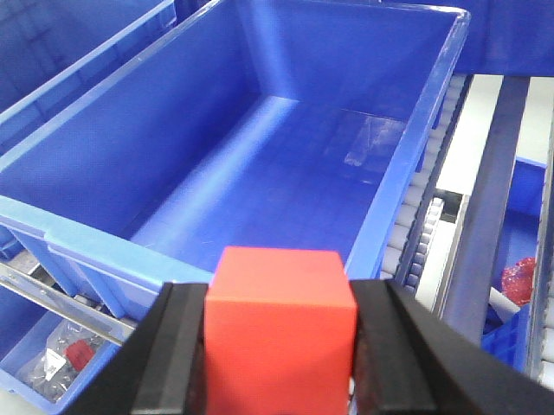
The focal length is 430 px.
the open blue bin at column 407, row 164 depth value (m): 0.35
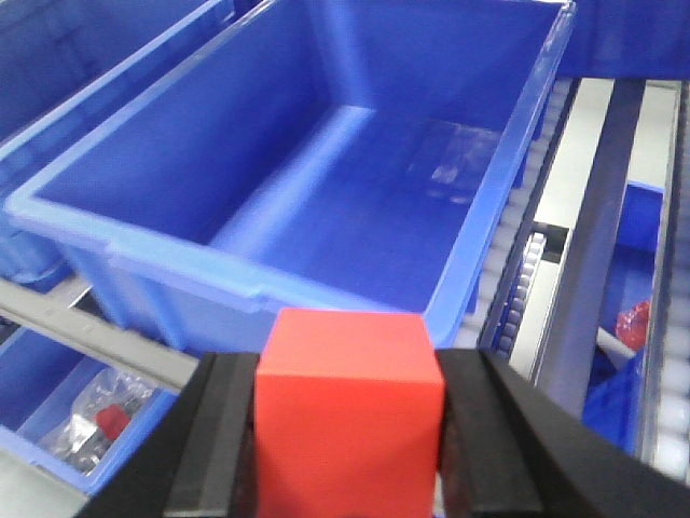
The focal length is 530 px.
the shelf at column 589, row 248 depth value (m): 0.51
